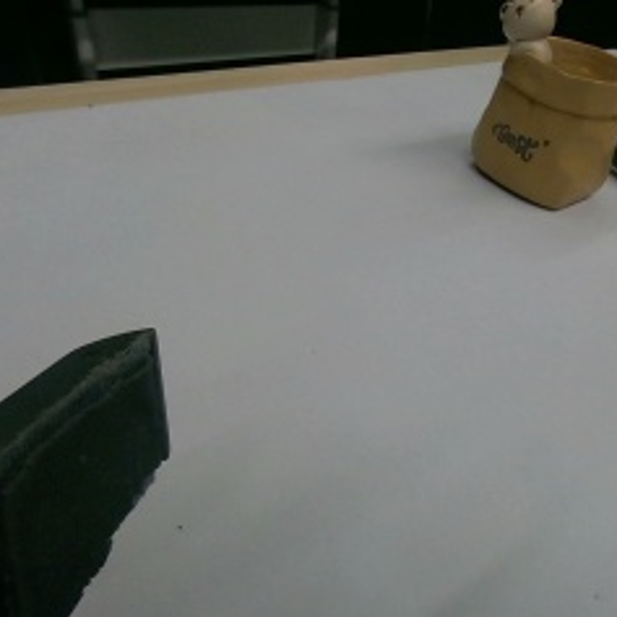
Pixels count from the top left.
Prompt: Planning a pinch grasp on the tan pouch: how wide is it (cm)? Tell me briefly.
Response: The physical width of the tan pouch comes out to 7.4 centimetres.

